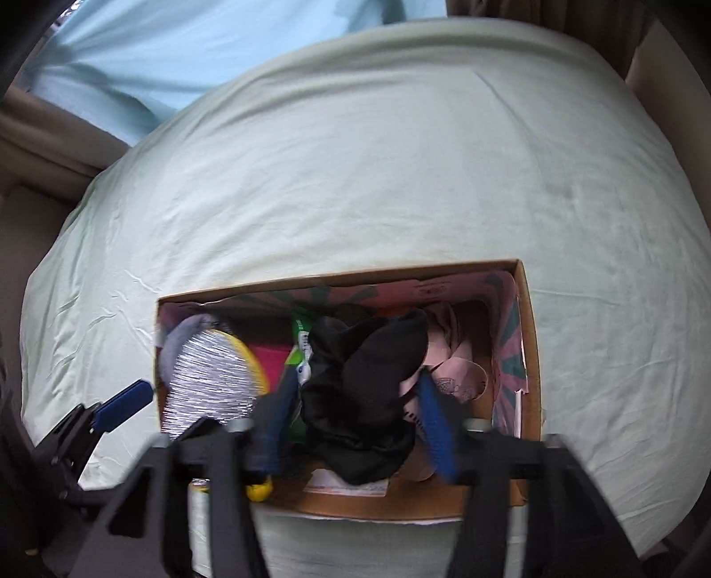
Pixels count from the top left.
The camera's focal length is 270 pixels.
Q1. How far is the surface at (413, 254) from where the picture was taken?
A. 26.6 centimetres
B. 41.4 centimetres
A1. A

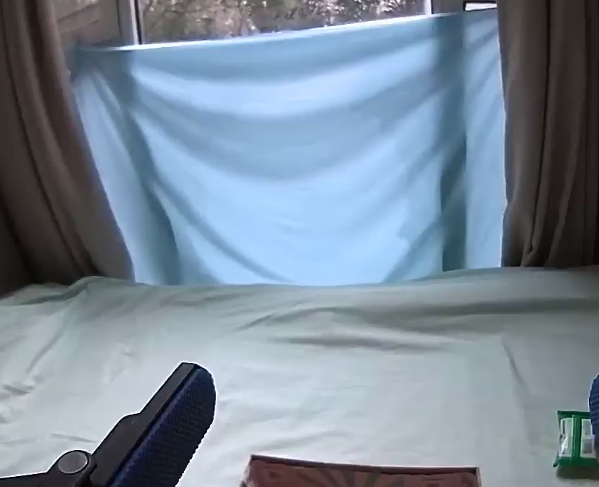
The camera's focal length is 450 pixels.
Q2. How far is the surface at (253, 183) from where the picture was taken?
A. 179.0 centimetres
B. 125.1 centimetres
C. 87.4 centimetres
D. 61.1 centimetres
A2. B

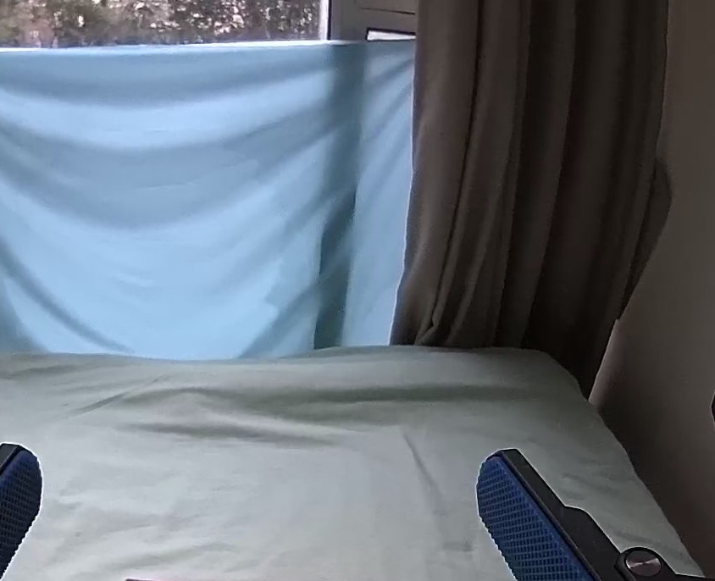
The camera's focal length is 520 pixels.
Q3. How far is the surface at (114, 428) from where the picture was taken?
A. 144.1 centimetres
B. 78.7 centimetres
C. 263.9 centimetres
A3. B

